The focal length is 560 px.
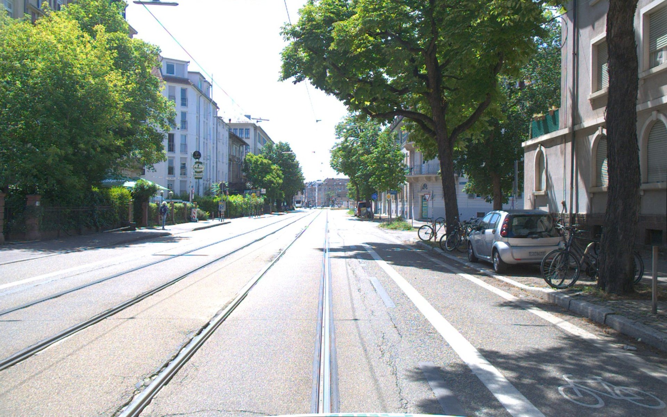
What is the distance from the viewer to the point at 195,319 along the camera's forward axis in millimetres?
7233

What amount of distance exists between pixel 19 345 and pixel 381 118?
19.3 m

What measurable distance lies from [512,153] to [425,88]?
17003mm

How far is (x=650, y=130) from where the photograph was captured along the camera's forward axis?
15831mm

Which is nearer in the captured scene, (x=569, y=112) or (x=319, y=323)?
(x=319, y=323)

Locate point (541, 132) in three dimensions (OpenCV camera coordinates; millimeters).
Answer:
(8642, -2954, 23904)

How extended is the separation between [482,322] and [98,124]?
67.5 feet

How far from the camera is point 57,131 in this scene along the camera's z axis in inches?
889

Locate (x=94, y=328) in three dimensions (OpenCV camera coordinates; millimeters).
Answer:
(-2900, 1395, 6652)

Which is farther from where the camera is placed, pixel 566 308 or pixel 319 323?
pixel 566 308

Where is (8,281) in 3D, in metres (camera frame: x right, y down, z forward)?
(-6.21, 1.36, 10.53)

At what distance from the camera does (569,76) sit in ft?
68.8

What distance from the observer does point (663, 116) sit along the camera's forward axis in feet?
49.3

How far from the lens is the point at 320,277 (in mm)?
11716

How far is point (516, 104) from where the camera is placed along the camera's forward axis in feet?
116

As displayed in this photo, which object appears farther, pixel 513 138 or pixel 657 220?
pixel 513 138

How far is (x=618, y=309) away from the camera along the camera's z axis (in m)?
7.78

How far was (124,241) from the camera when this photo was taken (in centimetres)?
2265

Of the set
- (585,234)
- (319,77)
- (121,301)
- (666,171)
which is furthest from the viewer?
(319,77)

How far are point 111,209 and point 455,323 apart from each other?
84.1 feet

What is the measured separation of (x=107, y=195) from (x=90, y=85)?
7293mm

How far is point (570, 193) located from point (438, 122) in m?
5.45

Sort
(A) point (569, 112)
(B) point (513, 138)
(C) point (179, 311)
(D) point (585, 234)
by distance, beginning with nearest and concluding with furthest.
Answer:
(C) point (179, 311) → (D) point (585, 234) → (A) point (569, 112) → (B) point (513, 138)
